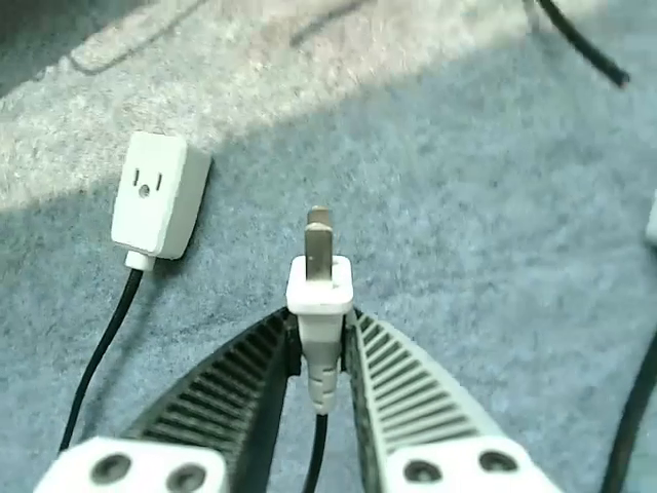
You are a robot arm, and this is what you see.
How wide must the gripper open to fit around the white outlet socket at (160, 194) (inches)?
1.3 inches
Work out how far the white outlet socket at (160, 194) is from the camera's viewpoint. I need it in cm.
19.0 centimeters
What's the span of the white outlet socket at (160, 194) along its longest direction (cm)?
5.7 centimeters
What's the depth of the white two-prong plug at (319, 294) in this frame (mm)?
111 millimeters
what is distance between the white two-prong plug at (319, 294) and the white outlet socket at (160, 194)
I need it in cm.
10.9 centimeters
